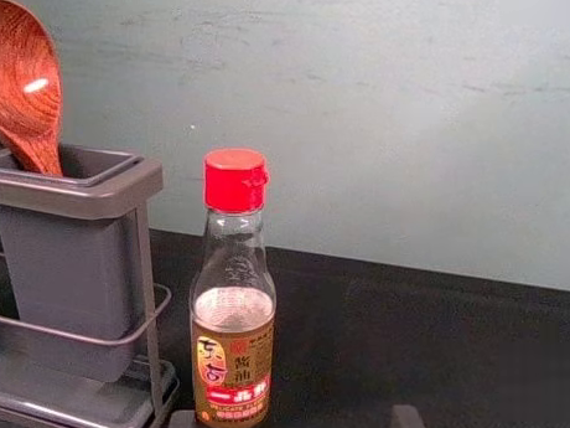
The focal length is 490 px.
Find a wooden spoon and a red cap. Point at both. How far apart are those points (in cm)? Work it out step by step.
Wooden spoon: at (1, 51), depth: about 24.1 cm
Red cap: at (234, 174), depth: about 22.7 cm
Gap in the image plane: about 13.3 cm
Depth gap = 24.1 - 22.7 = 1.4 cm
Total distance = sqrt(gap in the image plane^2 + depth gap^2) = sqrt(13.3^2 + 1.4^2) = 13.4 cm
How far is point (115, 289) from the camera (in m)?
0.252
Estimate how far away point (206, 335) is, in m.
0.256
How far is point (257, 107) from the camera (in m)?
0.762
